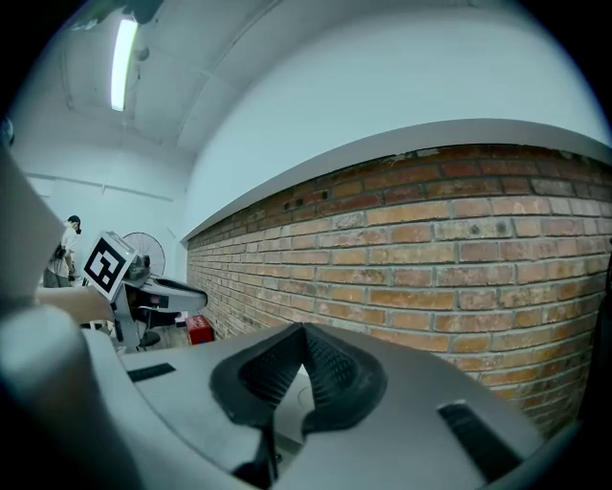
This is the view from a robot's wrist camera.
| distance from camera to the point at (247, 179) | 581 mm |
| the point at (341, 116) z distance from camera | 325 mm |
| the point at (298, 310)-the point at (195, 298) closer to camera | the point at (195, 298) |
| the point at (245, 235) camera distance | 791 mm |
